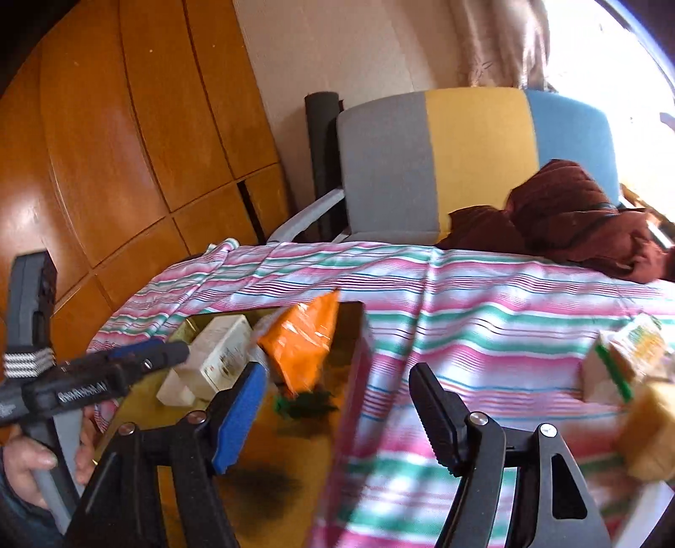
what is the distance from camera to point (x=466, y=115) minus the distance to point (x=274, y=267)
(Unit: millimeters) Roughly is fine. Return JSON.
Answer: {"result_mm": 128}
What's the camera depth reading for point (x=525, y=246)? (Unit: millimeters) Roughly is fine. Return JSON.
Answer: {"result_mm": 352}
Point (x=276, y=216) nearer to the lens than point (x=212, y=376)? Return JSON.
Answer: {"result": false}
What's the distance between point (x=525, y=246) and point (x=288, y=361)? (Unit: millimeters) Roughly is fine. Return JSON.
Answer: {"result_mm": 416}
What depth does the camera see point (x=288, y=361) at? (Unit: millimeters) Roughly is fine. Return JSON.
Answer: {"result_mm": 180}
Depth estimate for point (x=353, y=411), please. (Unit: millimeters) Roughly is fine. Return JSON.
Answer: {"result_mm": 181}
